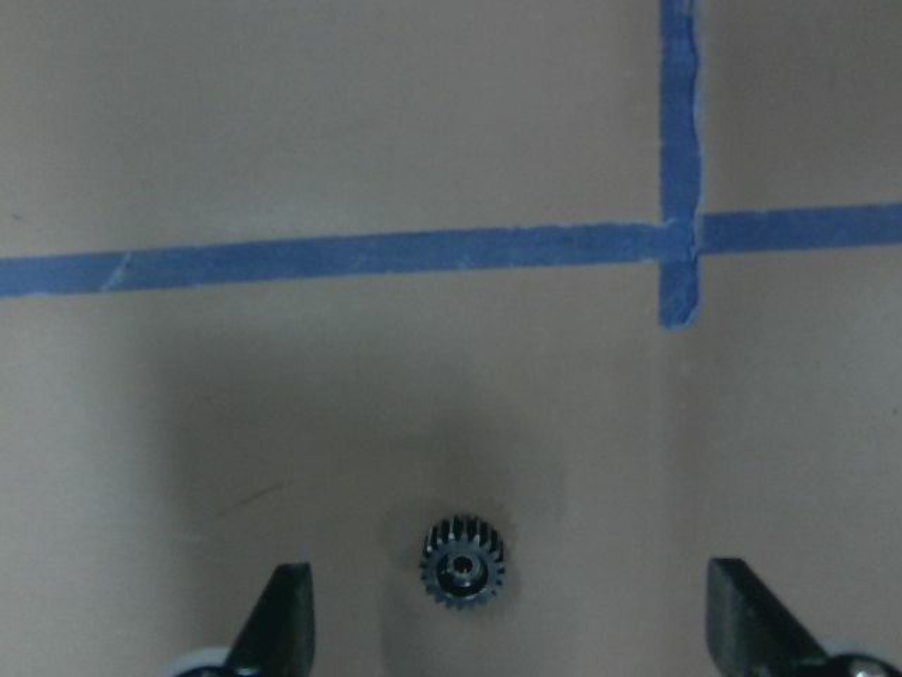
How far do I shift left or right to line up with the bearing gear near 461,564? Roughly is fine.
1 centimeter to the left.

